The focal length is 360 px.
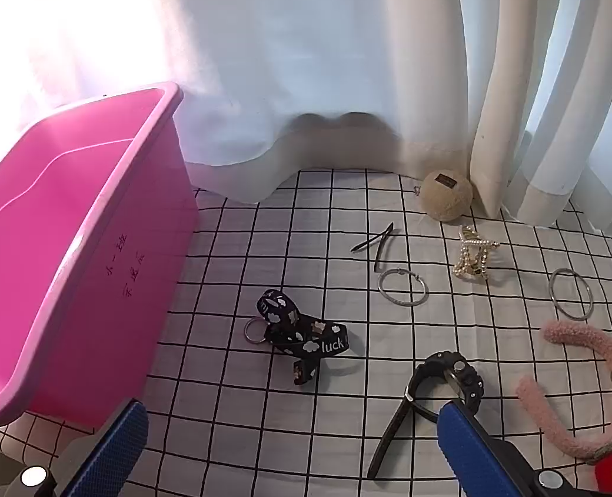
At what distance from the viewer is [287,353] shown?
0.330 metres

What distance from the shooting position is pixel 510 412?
0.288 m

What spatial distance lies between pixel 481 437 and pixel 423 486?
0.244 m

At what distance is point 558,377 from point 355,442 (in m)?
0.235

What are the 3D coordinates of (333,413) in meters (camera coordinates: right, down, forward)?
(0.027, 0.150, 0.306)

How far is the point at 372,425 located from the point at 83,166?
1.555 feet

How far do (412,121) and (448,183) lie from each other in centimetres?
8.8

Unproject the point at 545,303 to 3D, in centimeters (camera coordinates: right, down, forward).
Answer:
(28.6, 5.4, 35.7)

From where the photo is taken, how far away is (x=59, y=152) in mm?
395

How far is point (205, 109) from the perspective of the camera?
368 millimetres

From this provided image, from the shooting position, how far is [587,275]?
1.229ft

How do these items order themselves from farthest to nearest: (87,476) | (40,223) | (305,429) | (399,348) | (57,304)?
(40,223), (399,348), (305,429), (57,304), (87,476)

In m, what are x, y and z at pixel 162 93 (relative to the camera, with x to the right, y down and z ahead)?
(-0.146, -0.166, 0.330)

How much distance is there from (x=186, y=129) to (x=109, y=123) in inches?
3.84

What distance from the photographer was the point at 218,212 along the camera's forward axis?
0.472 metres

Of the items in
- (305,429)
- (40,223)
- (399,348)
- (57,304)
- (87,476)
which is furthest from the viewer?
(40,223)

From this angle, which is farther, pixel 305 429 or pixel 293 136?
pixel 293 136

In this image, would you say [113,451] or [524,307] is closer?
[113,451]

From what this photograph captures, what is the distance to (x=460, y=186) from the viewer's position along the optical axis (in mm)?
416

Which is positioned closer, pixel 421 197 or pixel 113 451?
pixel 113 451

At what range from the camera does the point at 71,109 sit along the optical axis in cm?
35.0

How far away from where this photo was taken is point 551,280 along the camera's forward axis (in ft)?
1.221

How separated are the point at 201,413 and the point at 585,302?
0.471m
